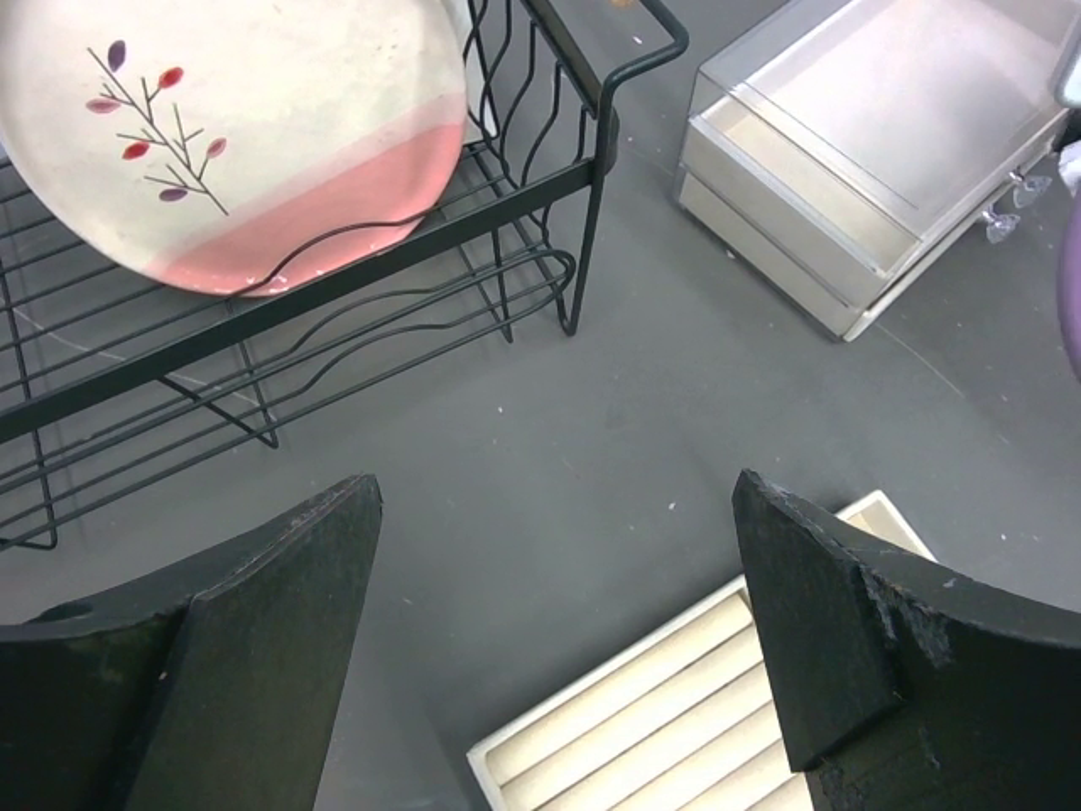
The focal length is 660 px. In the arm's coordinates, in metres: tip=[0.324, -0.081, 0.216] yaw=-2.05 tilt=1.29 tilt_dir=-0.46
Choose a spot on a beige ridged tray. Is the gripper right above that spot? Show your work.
Beige ridged tray: at (669, 727)
Where the gripper would land: (576, 606)
Error right in the image ~ 0.042 m
Error up in the image ~ -0.055 m
Image right, in the arm's axes = (cos(yaw), sin(yaw)) = (cos(-2.05), sin(-2.05)) = (-0.461, -0.887)
Image up, in the arm's axes = (-sin(yaw), cos(yaw)) = (0.887, -0.461)
Move = error right * image right + error up * image up = 0.042 * (-0.461, -0.887) + (-0.055) * (0.887, -0.461) = (-0.068, -0.012) m
Goal = tip + move = (0.324, -0.081) + (-0.068, -0.012) = (0.256, -0.093) m
Length of the move = sqrt((-0.068)**2 + (-0.012)**2) = 0.069 m
Lined up (within 0.02 m)? 0.069 >= 0.02, so no
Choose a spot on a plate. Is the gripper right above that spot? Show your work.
Plate: at (200, 136)
Where the gripper would land: (576, 606)
Error right in the image ~ -0.176 m
Error up in the image ~ 0.202 m
Image right, in the arm's axes = (cos(yaw), sin(yaw)) = (cos(-2.05), sin(-2.05)) = (-0.461, -0.887)
Image up, in the arm's axes = (-sin(yaw), cos(yaw)) = (0.887, -0.461)
Move = error right * image right + error up * image up = -0.176 * (-0.461, -0.887) + 0.202 * (0.887, -0.461) = (0.260, 0.063) m
Goal = tip + move = (0.324, -0.081) + (0.260, 0.063) = (0.584, -0.018) m
Length of the move = sqrt(0.260**2 + 0.063**2) = 0.268 m
Lined up (within 0.02 m)? 0.268 >= 0.02, so no
